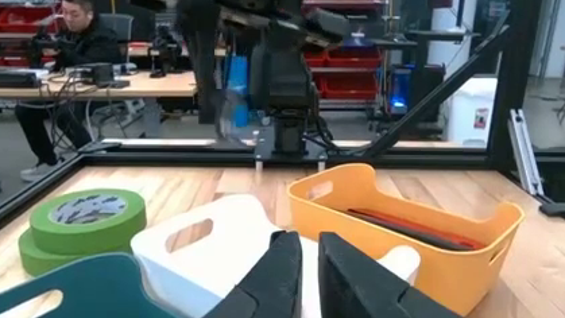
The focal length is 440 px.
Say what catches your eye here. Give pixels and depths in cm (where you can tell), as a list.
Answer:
- person (76, 61)
- green tape roll (85, 221): 44.4 cm

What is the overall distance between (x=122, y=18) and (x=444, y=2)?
2.531m

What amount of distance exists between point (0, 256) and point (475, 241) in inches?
20.10

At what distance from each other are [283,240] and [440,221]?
16.12 inches

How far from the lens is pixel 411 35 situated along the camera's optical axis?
3535 millimetres

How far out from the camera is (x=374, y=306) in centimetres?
6.8

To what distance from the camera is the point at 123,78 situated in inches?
89.61

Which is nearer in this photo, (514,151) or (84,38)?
(514,151)

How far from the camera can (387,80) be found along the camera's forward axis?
408.3 cm

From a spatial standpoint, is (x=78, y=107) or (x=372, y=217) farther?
(x=78, y=107)

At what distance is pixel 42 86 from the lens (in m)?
2.041

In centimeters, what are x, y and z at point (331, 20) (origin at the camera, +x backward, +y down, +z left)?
(-37.8, -11.7, -4.1)

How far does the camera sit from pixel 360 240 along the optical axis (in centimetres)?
38.9

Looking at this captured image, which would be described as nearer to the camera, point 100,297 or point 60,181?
point 100,297

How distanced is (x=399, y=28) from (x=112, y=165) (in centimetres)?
355.9

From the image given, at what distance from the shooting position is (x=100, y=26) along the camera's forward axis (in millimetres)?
3051

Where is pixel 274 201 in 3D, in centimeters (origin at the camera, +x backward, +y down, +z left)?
(-62.5, 6.1, 1.2)

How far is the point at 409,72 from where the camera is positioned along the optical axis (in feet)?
12.820
